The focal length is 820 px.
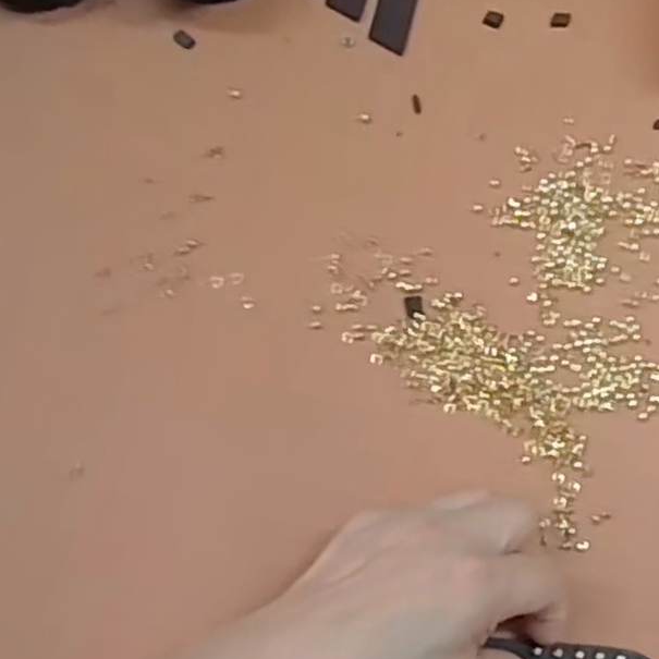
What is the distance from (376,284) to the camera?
1.263 feet

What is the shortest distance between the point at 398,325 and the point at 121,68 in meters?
0.183

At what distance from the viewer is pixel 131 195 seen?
0.416 m

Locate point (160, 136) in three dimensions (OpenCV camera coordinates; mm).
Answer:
(-73, -88, 427)

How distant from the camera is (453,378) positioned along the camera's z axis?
0.364 m

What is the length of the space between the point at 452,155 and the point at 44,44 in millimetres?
198

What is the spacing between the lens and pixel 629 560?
0.325m

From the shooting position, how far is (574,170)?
0.391 meters

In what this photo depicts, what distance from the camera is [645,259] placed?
0.371m

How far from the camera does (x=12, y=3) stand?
1.480 ft

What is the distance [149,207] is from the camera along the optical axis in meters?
0.413

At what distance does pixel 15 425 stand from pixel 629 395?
268 millimetres

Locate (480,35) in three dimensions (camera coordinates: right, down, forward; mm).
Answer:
(80, -146, 423)

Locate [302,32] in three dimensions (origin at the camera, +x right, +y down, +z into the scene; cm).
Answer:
(-0.7, -14.3, 43.3)

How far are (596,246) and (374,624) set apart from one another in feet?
0.681

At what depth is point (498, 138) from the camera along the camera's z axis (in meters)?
0.403
